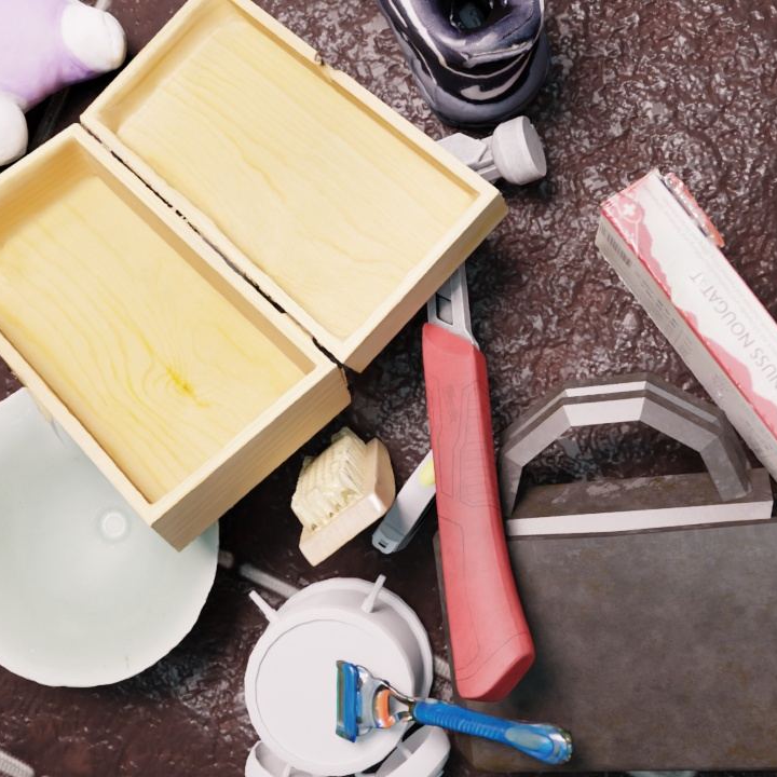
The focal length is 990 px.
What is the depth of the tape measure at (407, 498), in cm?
57.2
